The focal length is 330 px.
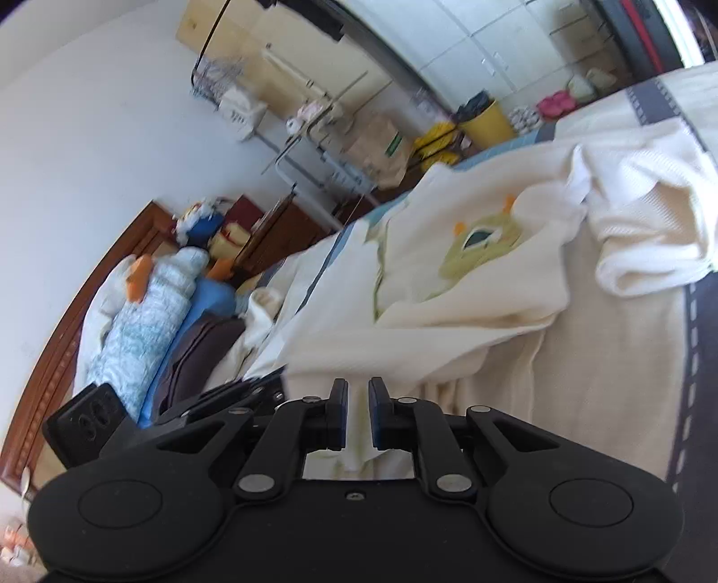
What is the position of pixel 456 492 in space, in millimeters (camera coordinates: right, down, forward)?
(18, 33, 52)

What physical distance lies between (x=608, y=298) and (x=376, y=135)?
158.0 centimetres

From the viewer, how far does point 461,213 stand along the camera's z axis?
0.359 meters

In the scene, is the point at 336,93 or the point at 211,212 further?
the point at 336,93

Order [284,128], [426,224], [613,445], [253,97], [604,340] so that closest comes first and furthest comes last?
1. [613,445]
2. [604,340]
3. [426,224]
4. [253,97]
5. [284,128]

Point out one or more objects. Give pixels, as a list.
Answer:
- sweater (449,278)

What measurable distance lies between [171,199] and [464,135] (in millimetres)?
1530

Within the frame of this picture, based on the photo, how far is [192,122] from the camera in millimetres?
1590

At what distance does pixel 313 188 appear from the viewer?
2.039 meters

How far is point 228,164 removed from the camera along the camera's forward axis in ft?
5.636

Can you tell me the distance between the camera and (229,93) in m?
1.517

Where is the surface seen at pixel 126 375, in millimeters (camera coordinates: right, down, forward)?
(-642, 178, 770)

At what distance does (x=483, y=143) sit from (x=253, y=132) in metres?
1.350

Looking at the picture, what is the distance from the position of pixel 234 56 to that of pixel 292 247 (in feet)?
4.607

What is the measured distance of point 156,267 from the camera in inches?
36.40

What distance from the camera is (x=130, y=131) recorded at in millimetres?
1341

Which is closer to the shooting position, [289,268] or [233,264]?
[289,268]

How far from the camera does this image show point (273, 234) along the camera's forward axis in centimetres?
145.1
